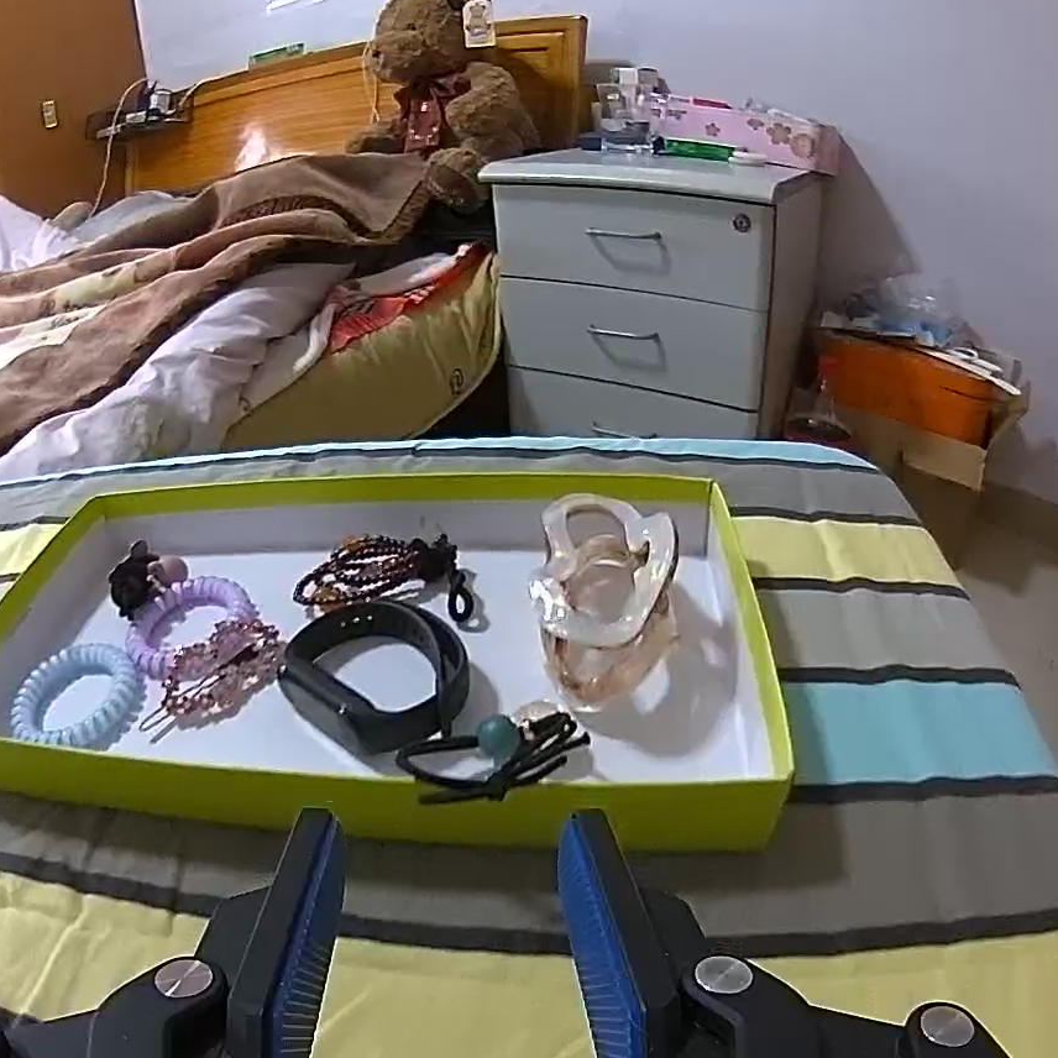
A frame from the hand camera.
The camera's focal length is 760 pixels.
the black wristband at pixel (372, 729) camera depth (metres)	0.222
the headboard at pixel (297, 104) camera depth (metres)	1.416
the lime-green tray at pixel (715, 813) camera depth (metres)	0.183
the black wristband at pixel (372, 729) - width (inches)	2.2
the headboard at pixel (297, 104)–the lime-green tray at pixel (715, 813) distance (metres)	1.830
